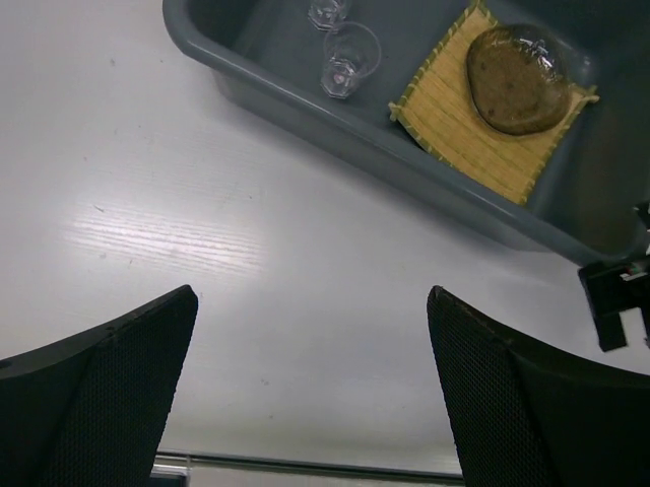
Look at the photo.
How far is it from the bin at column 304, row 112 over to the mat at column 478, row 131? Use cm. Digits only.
28.2

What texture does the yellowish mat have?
It has a woven texture made of thin parallel strips.

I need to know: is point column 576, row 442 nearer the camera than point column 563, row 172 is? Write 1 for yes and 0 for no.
1

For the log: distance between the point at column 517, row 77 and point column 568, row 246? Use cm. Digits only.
27.6

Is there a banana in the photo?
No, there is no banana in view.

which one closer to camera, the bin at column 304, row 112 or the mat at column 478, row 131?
bin

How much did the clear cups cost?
The photo can't show what the clear cups cost.

